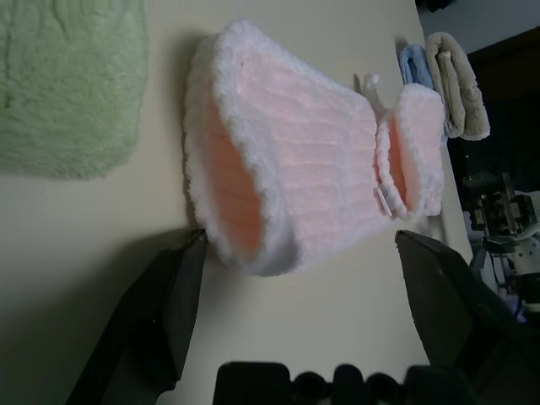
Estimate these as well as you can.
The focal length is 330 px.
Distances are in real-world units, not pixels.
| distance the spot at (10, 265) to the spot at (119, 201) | 1.4 in |
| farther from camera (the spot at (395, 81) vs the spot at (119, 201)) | The spot at (395, 81) |
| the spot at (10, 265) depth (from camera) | 3.3 in |
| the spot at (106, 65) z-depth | 3.3 in |
